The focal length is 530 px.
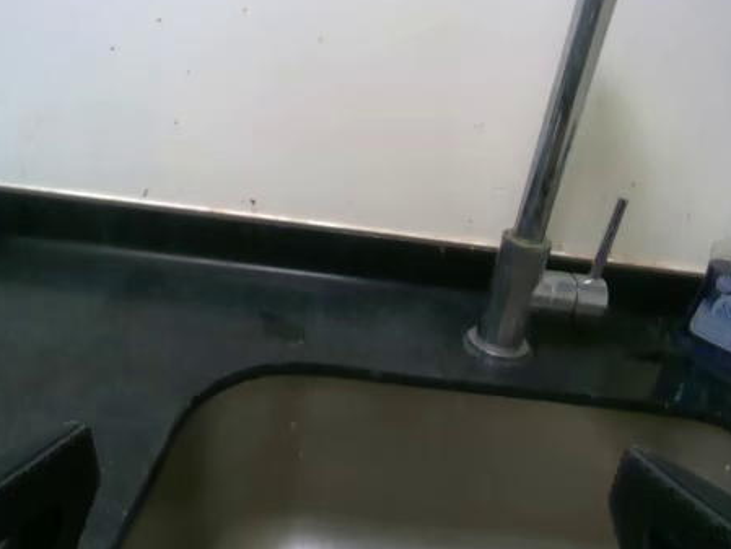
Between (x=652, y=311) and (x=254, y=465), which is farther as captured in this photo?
(x=652, y=311)

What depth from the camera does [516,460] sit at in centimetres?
42.0

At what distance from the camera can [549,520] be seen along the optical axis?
17.55 inches

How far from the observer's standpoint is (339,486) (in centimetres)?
43.2

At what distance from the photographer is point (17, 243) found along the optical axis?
49.6cm

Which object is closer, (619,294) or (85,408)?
(85,408)

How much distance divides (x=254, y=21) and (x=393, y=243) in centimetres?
22.2

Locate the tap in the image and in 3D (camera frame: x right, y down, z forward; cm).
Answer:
[552,175], at (13.1, -7.0, 37.6)

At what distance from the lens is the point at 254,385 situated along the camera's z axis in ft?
1.23

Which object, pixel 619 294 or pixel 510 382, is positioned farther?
pixel 619 294

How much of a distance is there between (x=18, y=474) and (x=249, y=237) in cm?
42.9

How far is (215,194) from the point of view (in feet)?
1.63

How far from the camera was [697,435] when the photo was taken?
0.40 meters

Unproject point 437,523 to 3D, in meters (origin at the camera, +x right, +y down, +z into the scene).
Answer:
(0.060, 0.210, 0.448)

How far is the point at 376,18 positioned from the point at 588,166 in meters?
0.23

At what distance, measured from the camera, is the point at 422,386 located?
0.39m

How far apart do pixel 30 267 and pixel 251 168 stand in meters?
0.21

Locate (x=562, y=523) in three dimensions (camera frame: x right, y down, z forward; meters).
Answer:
(0.165, 0.208, 0.446)
